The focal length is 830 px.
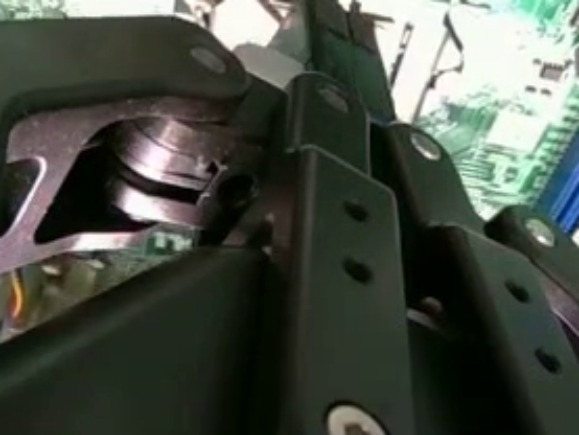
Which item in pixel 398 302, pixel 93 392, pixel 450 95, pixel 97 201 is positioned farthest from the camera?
pixel 450 95

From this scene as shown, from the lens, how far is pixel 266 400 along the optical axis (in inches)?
2.89

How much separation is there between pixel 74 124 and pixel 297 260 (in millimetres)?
33

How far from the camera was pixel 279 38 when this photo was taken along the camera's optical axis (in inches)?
6.49

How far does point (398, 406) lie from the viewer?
7.6cm

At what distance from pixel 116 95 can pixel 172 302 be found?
32mm

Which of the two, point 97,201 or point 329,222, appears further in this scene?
point 97,201

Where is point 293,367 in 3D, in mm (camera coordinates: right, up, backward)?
(0, -13, -73)

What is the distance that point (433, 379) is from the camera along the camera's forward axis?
0.095 meters

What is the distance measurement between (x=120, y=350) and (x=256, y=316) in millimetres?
17

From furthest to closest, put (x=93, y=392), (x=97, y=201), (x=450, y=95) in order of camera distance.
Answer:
(x=450, y=95) → (x=97, y=201) → (x=93, y=392)

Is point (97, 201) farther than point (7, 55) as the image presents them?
Yes

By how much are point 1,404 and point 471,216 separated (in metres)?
0.082

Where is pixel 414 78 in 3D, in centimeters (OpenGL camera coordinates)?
(3.1, 3.5, -20.9)

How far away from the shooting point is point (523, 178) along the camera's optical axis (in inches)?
9.24

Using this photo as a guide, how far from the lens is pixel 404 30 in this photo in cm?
19.8

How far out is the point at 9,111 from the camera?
8.7cm

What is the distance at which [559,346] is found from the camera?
0.098 meters

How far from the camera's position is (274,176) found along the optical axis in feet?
0.361

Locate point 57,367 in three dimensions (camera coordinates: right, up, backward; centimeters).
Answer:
(-1.9, -1.2, -6.9)

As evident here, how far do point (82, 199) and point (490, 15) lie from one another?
0.396 ft
